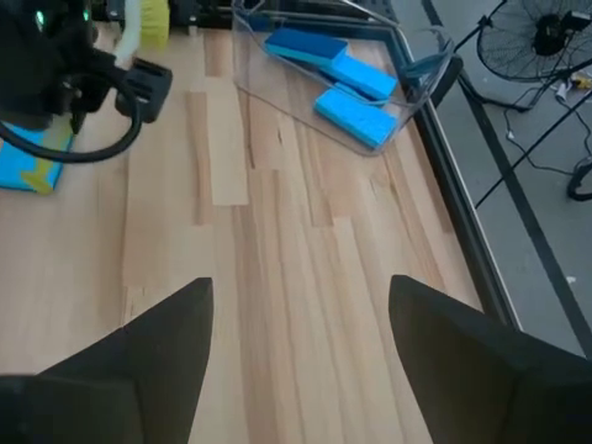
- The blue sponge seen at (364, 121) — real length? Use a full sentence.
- The longest side of the blue sponge seen at (364, 121) is approximately 0.105 metres.
